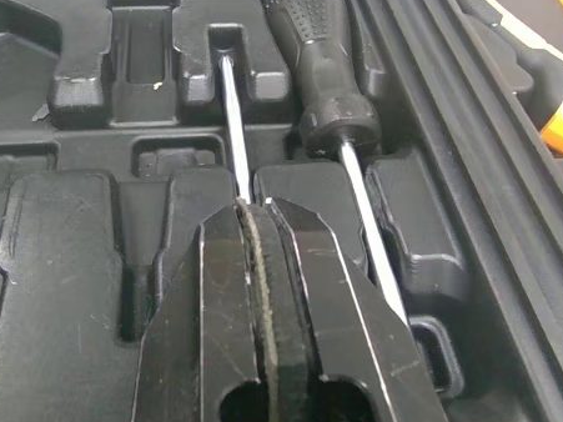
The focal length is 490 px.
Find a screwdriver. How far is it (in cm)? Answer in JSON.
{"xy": [306, 10], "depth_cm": 14.7}
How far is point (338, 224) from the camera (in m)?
0.109
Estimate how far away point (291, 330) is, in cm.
6.3
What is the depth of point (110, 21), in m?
0.151
